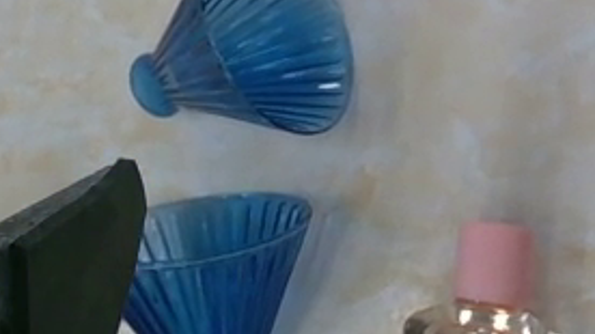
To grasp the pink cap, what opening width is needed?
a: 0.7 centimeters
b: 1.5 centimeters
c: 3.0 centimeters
c
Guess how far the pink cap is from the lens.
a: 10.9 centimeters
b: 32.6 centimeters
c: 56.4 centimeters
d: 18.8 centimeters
b
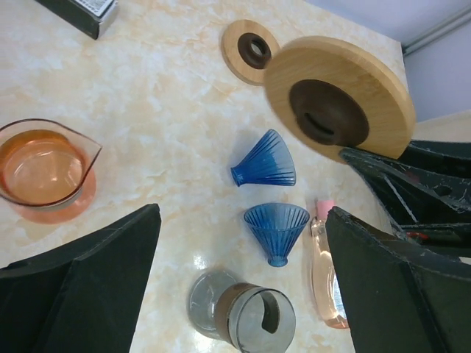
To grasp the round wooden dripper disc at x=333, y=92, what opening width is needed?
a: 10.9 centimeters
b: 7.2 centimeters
a
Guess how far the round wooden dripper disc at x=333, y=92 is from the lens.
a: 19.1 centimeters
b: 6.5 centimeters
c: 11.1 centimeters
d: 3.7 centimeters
a
